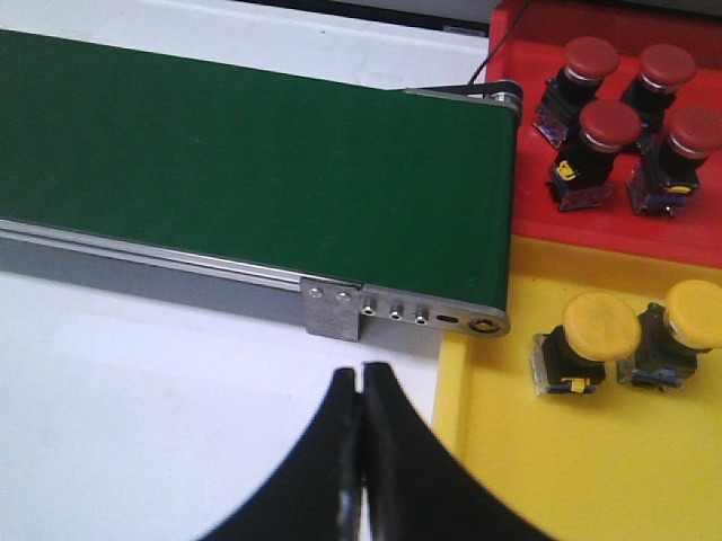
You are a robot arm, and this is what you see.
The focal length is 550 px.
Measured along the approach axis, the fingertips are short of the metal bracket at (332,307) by 18.8 cm.
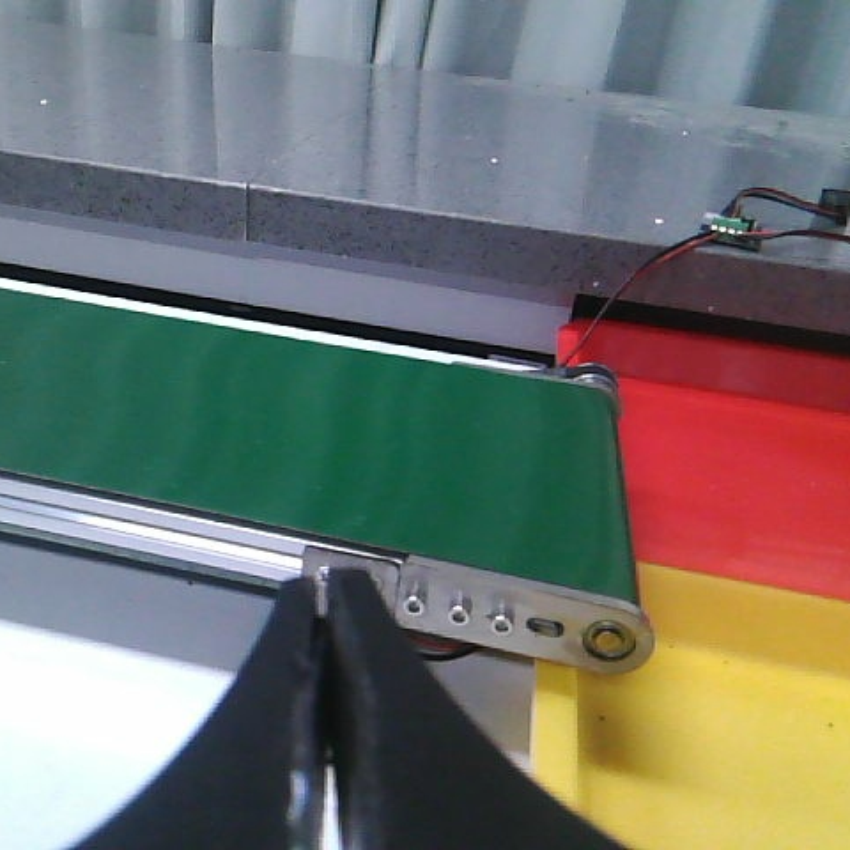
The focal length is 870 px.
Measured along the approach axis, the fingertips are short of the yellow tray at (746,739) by 16.1 cm.
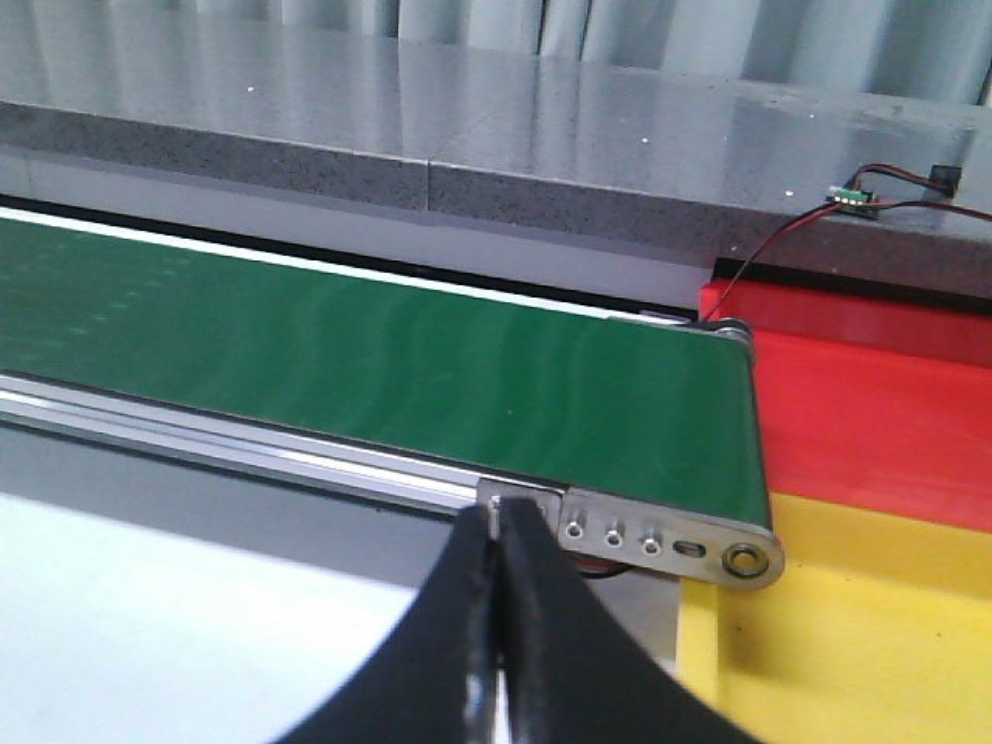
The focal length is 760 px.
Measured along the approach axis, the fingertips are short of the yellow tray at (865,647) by 16.1 cm.
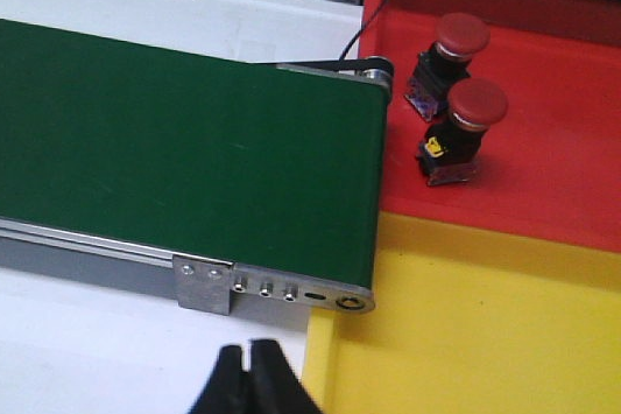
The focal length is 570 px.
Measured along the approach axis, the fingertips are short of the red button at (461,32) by 33.1 cm.
